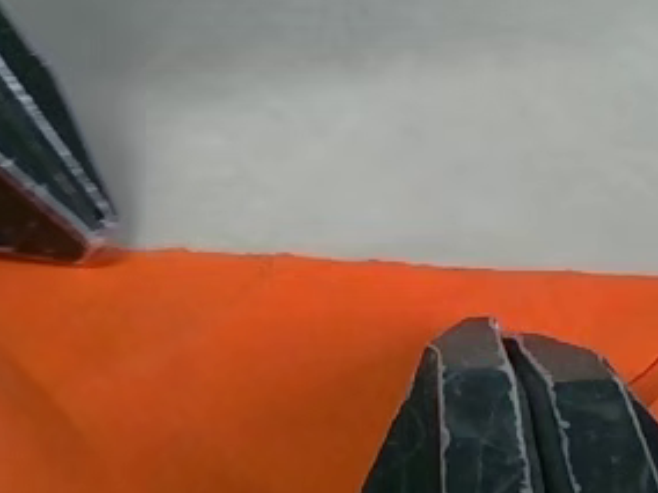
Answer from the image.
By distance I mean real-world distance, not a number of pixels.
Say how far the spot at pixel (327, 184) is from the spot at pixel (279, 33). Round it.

I get 0.03 m.

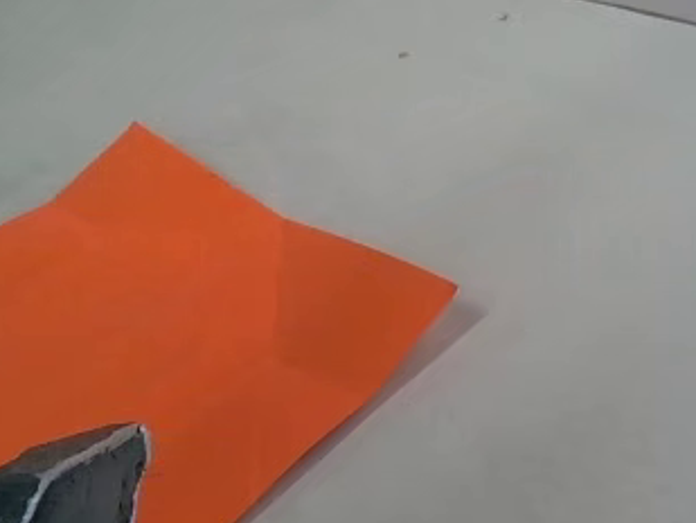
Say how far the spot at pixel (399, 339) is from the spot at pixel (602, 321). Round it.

I get 0.05 m.

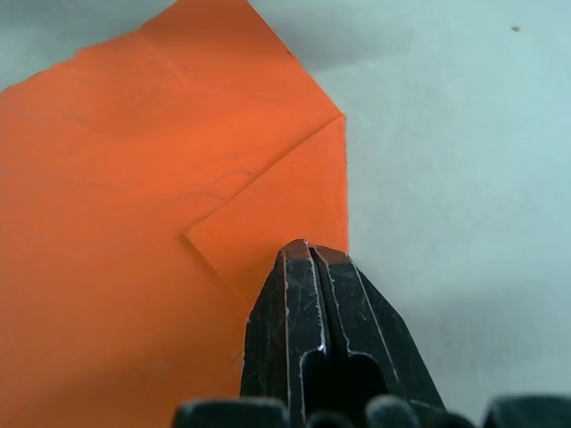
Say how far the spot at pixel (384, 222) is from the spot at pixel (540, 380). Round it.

I get 0.06 m.

